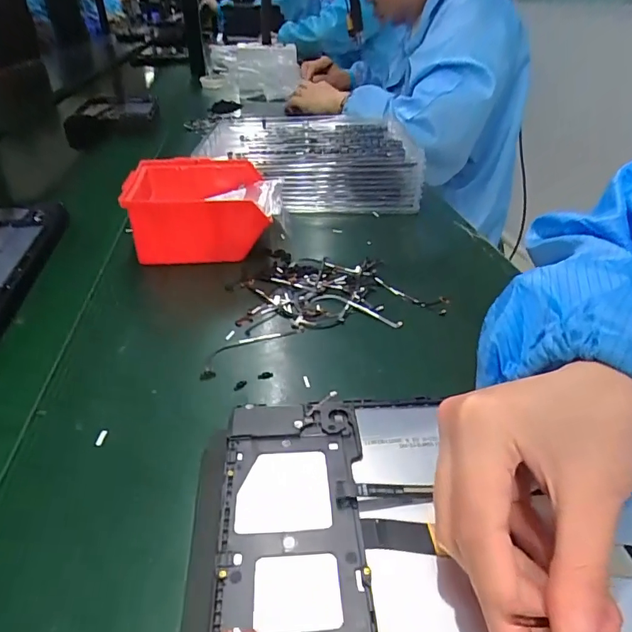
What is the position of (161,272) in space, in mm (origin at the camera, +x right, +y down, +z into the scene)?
(-145, -41, 437)

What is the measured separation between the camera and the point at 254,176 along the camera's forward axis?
50.6 centimetres

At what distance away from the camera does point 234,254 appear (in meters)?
0.447

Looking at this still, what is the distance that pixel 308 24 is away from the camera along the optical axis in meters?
0.870

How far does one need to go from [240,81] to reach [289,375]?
2.782 feet

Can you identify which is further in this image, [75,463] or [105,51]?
[105,51]

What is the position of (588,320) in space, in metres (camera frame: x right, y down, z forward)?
(0.126, 0.002, 0.214)

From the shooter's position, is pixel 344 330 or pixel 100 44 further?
pixel 100 44

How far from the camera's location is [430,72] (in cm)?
66.2

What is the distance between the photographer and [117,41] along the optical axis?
5.355 ft

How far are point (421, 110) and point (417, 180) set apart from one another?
174 mm

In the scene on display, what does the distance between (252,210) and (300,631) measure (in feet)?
1.082

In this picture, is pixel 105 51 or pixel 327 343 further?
pixel 105 51

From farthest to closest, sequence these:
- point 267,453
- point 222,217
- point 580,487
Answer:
point 222,217 > point 267,453 > point 580,487

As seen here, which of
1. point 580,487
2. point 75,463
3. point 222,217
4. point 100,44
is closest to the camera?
point 580,487

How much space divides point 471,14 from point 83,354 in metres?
0.630

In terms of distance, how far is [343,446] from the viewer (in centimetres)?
23.7

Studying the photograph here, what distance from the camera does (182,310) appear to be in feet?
1.285

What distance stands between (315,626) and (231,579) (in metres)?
0.037

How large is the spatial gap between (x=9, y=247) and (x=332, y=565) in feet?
1.315

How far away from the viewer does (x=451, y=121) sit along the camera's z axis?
657 millimetres

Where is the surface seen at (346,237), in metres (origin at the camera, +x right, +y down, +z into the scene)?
(0.036, -0.093, 0.553)

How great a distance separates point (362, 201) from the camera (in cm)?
54.1
